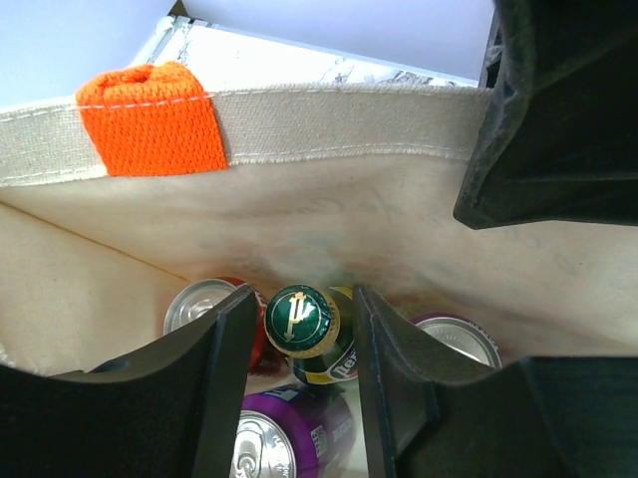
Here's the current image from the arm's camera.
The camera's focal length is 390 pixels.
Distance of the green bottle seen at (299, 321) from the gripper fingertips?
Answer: 1.1 centimetres
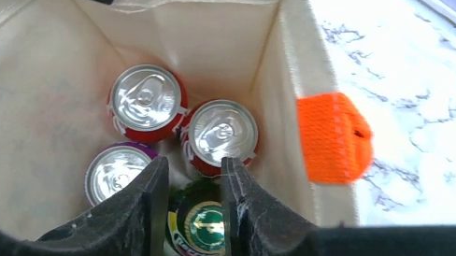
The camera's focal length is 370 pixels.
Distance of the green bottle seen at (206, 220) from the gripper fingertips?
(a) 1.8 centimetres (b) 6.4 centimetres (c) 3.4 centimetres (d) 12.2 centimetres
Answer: b
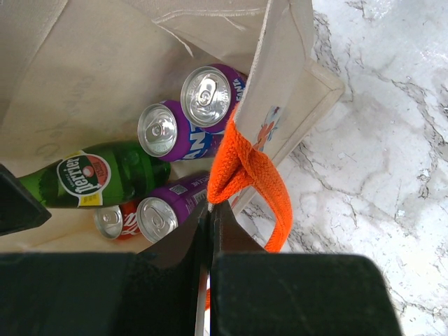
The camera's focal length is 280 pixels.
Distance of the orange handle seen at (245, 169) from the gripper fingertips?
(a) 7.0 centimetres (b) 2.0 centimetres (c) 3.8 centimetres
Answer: c
